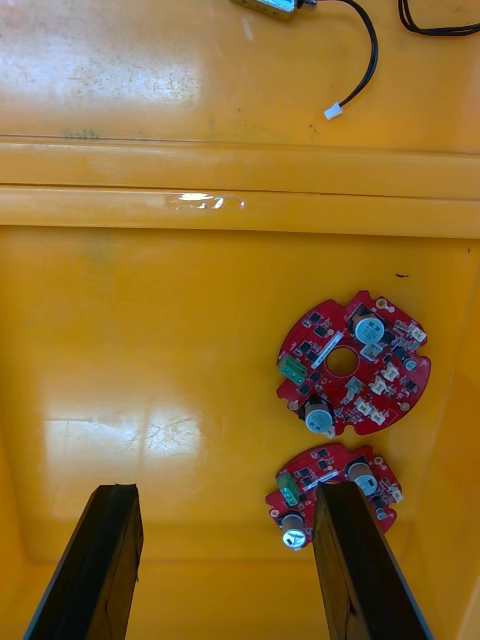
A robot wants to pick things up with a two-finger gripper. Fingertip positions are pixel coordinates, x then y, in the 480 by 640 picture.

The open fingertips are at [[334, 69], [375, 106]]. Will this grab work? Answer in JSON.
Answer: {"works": true}

